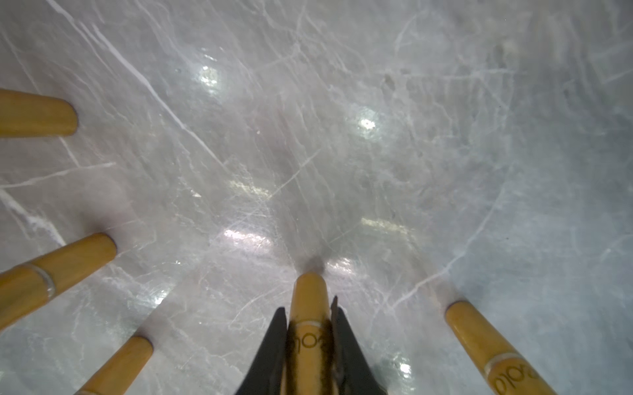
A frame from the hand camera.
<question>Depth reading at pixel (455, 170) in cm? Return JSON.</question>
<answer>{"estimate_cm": 11.4}</answer>
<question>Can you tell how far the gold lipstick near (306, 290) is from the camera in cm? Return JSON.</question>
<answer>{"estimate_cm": 10.5}</answer>
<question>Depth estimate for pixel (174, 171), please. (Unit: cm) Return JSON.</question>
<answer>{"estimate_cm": 11.9}</answer>
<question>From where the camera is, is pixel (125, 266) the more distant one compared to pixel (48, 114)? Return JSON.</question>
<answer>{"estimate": true}</answer>
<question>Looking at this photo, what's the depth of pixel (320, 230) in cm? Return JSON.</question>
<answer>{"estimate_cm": 12.3}</answer>
